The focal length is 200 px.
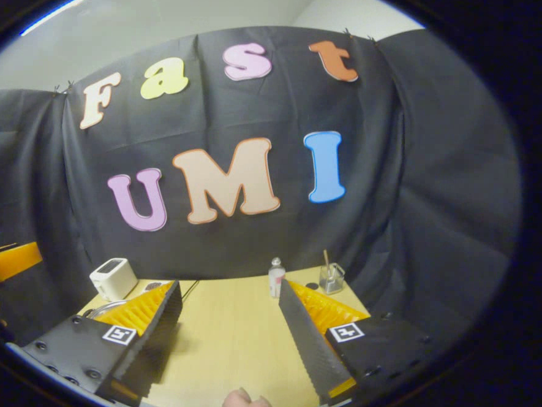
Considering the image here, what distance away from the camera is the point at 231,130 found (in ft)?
1.48

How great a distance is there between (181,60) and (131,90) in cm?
17.7

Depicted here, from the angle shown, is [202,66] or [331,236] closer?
[202,66]

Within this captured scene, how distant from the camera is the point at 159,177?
451mm

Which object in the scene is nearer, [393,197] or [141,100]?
[141,100]

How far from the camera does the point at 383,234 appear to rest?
565 mm

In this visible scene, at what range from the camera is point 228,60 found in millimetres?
383

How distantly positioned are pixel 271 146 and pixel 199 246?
36.1 cm

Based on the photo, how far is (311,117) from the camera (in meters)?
0.46

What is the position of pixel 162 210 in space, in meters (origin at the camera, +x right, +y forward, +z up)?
(-0.293, 0.477, -0.023)

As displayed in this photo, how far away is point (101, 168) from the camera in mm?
426

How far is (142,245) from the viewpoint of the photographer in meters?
0.48

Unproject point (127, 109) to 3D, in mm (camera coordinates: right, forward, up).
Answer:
(-390, 387, 313)

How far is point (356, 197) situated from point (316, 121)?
0.852 ft

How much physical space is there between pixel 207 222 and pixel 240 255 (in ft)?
0.47

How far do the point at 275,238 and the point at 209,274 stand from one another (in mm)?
232

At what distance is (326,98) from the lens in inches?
17.37

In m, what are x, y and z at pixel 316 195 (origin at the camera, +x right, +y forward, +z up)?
(0.123, 0.519, 0.023)

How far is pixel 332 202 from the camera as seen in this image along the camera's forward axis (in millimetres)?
531

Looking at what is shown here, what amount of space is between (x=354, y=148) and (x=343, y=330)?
1.710 ft

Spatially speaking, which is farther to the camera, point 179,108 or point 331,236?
point 331,236
